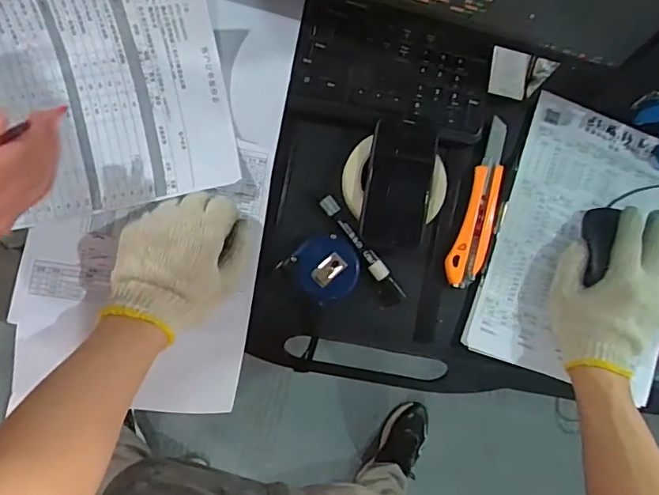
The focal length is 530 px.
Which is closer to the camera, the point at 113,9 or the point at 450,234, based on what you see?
the point at 113,9

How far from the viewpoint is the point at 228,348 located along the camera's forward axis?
52.9 cm

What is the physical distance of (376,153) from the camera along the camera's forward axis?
0.543m

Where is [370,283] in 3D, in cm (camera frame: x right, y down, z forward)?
(4.2, 3.7, 54.7)

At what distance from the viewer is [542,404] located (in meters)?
1.253

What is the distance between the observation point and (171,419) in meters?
1.355

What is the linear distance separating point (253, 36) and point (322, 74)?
0.078m

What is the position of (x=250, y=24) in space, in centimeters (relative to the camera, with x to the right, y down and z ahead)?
(-7.9, -22.3, 53.2)

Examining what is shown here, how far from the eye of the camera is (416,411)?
1.445 metres

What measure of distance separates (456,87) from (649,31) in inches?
6.96

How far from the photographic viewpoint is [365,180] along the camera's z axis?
54.3 cm

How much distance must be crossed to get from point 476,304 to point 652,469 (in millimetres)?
206

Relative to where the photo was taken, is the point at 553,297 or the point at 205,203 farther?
the point at 553,297

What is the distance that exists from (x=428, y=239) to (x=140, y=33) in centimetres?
34.2

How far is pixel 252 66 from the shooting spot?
53.2 centimetres

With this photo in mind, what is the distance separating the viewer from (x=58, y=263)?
0.507 m

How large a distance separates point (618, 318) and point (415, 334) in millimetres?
195

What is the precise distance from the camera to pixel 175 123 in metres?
0.523

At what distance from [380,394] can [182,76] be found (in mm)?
1141

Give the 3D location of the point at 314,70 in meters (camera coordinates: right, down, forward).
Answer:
(-0.015, -0.180, 0.542)

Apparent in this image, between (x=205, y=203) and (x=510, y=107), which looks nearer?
(x=205, y=203)
